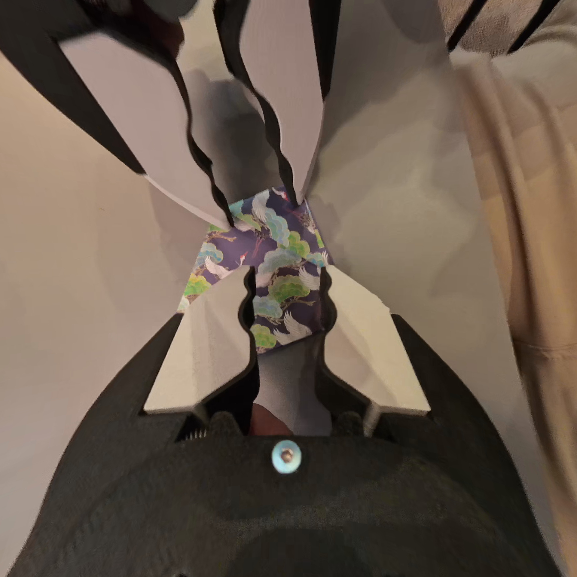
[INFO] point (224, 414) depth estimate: 2in
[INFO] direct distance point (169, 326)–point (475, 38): 53in
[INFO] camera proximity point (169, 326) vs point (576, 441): Point (169, 326)
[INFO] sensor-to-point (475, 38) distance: 33in
